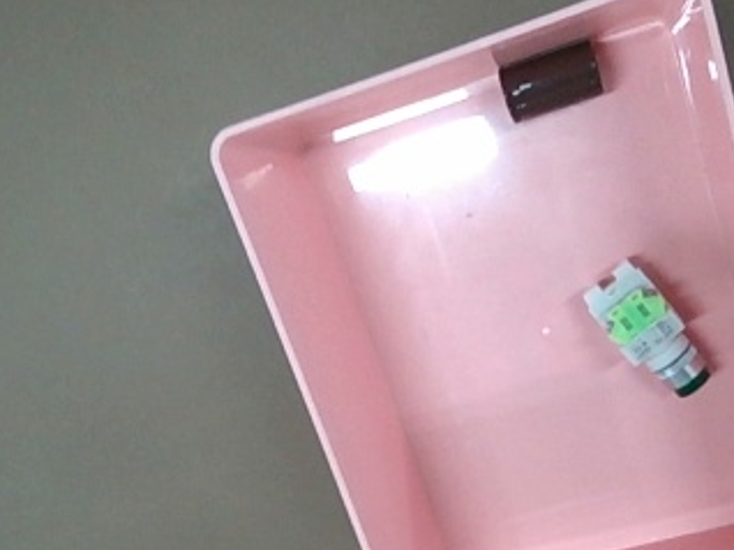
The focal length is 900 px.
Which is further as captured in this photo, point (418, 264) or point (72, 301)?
point (72, 301)

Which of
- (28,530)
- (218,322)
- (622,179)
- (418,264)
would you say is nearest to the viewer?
(622,179)

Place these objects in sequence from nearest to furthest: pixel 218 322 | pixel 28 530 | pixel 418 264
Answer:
1. pixel 418 264
2. pixel 218 322
3. pixel 28 530

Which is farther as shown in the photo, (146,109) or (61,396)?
(61,396)

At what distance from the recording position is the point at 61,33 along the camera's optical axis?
57.0cm

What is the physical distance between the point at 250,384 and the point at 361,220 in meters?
0.13

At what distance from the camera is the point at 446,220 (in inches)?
20.98

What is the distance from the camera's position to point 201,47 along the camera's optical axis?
551 mm

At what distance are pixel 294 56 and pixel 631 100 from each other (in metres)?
0.19

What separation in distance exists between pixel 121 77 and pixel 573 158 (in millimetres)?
268

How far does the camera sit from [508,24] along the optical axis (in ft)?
1.66

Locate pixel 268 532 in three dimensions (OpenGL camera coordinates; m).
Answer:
(-0.065, -0.173, -0.599)

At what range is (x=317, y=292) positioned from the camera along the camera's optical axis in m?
0.51

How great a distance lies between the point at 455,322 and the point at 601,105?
0.495 ft

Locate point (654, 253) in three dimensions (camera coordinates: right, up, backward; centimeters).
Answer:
(16.6, 1.3, -50.6)

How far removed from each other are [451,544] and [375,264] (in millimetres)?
188

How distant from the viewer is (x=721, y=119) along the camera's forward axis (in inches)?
16.12

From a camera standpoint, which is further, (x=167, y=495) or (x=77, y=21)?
(x=167, y=495)

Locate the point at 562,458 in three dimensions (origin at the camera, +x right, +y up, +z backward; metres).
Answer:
(0.122, -0.114, -0.541)

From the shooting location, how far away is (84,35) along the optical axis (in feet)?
1.86

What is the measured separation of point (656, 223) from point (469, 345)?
5.22 inches

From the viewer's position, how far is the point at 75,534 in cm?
63.5

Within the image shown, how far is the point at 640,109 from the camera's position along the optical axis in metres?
0.49
